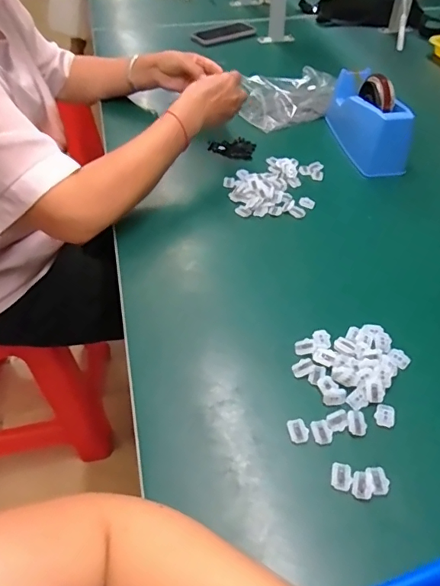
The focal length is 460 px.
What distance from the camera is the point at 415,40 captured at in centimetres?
103.3

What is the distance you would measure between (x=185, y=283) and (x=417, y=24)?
882 millimetres

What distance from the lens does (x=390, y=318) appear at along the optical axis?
789 mm

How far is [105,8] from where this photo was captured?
122.7cm

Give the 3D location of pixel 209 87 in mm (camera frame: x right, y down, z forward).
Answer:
(-15, -281, 622)

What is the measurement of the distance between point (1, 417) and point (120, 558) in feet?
3.462

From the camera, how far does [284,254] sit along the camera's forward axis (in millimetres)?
842

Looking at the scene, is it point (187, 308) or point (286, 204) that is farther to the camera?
point (187, 308)

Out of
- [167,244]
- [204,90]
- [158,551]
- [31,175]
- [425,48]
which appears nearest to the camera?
[158,551]

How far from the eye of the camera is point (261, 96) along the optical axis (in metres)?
0.832

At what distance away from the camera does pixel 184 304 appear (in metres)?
0.828

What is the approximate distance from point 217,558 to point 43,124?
27.49 inches

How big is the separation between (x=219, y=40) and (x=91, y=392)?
86.3 cm

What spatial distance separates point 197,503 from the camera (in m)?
0.779

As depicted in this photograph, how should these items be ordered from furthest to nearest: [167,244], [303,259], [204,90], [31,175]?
[303,259], [167,244], [204,90], [31,175]

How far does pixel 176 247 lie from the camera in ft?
2.550

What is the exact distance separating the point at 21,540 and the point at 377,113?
646 millimetres

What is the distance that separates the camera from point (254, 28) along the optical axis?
1106 mm

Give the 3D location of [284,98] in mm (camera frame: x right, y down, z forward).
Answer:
(119, -356, 831)

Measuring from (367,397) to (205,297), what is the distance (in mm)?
444

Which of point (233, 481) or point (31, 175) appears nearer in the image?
point (31, 175)

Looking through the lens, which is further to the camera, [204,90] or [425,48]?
[425,48]

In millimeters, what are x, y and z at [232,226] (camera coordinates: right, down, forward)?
(22, -116, 803)
